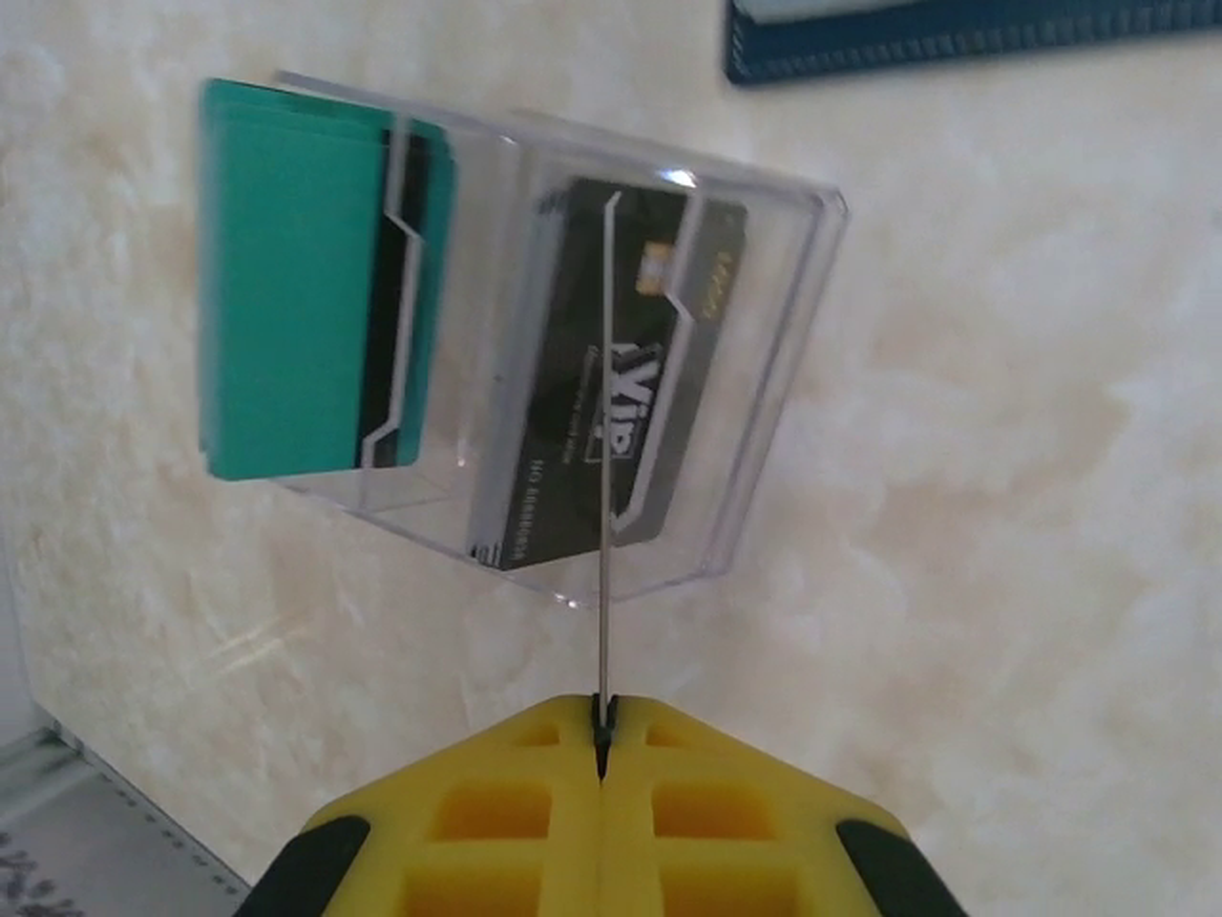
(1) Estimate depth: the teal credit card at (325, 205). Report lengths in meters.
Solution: 0.173
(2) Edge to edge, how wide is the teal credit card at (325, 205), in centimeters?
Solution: 5.7
